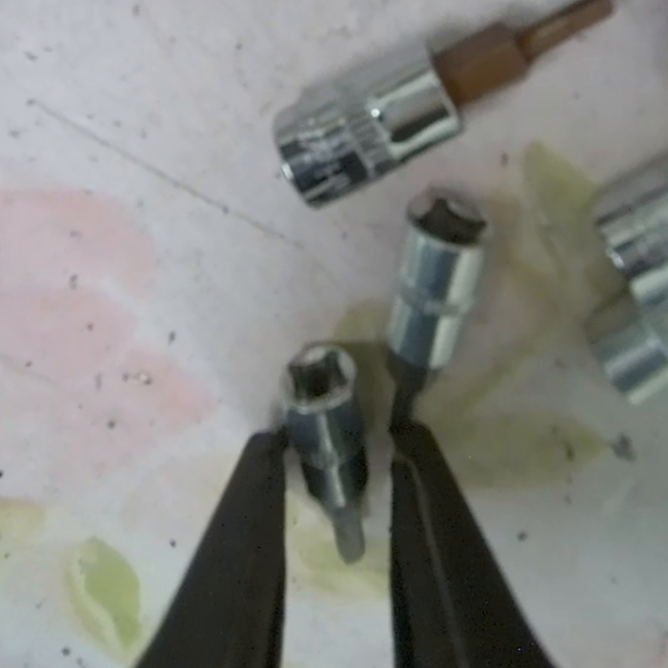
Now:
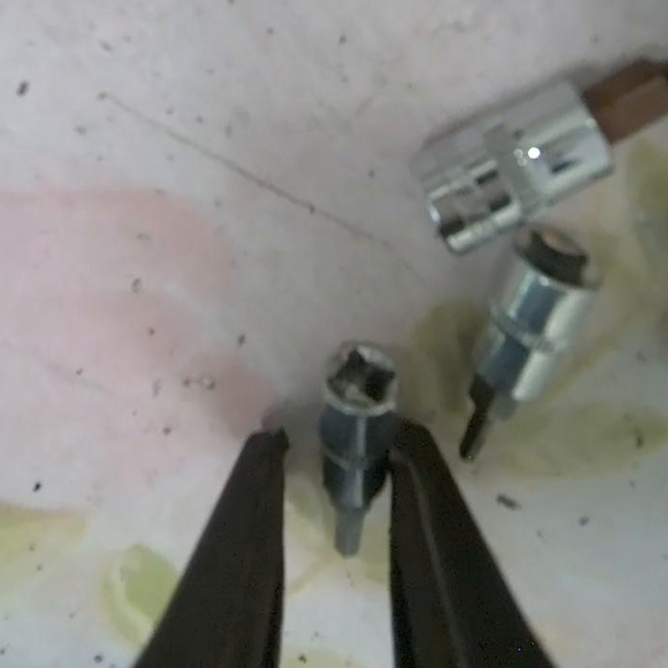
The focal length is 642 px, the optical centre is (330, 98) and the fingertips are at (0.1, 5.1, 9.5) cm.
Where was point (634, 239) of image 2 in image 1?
[539, 242]
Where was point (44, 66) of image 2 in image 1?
out of view
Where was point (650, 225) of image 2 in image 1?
[555, 229]
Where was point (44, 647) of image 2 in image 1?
[15, 636]
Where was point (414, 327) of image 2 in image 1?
[333, 326]
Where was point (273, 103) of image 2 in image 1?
[181, 107]
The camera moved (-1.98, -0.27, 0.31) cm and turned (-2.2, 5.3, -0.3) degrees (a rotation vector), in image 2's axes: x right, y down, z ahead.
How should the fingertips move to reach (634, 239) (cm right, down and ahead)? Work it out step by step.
Match in image 1: (539, 242)
Lens distortion: small
Corrected for the turn = (539, 242) rotated by (2.2, -5.3, 0.3) degrees = (473, 214)
Disparity in x = 473 - 634 = -161 px
Pixels from centre = 473 - 330 = 143 px
Depth = (focal length · move right - pixels from centre · move ahead) / disparity = (642 · (-1.98) - 143 · 0.31) / (-161) = (-1271.16 - 44.33) / (-161) = -1315.49 / (-161) = 8.2 cm
Right of the camera = (x - centre x) · depth / focal length = (634 - 330) · 8.2 / 642 = 3.9 cm
Down from the camera = (y - centre y) · depth / focal length = (239 - 98) · 8.2 / 642 = 1.8 cm
Offset = (right, down, depth) - fingertips = (3.9, 1.8, 8.2) - (0.1, 5.1, 9.5) = (3.8, -3.3, -1.3) cm
Would the fingertips close on that exact spot? no
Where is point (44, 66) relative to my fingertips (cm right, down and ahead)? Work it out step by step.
Match in image 1: out of view, so can't triangulate
Estimated depth ≈ 7.7 cm
Right of the camera = (x - centre x) · depth / focal length = (44 - 330) · 7.7 / 642 = -3.4 cm
Down from the camera = (y - centre y) · depth / focal length = (66 - 98) · 7.7 / 642 = -0.4 cm
Offset = (right, down, depth) - fingertips = (-3.4, -0.4, 7.7) - (0.1, 5.1, 9.5) = (-3.5, -5.5, -1.8) cm
Would the fingertips close on that exact spot? no
